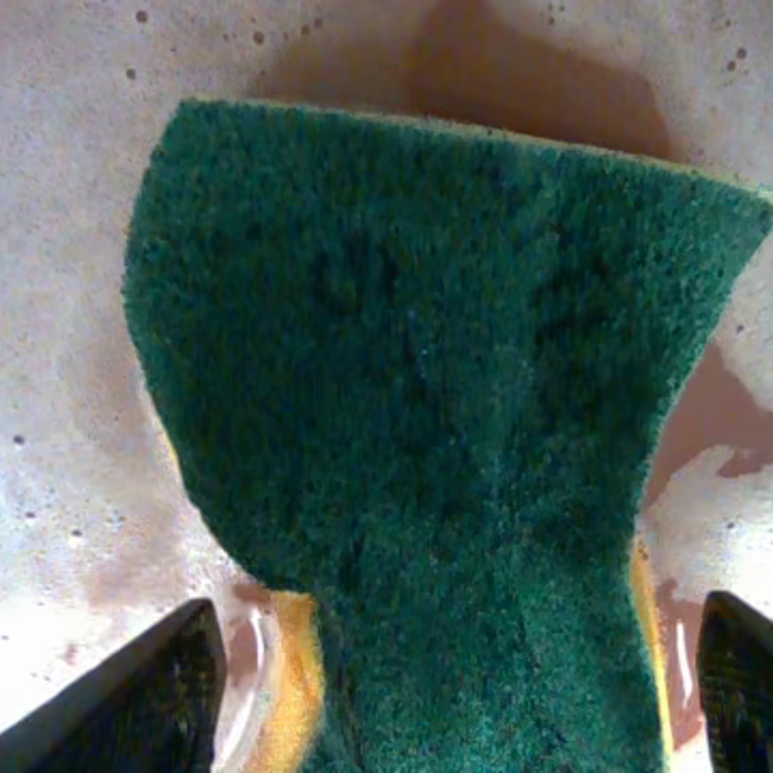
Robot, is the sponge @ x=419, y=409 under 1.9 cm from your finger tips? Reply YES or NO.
NO
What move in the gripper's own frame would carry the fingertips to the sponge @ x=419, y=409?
left by 0.5 cm, then up by 3.1 cm, then forward by 0.7 cm
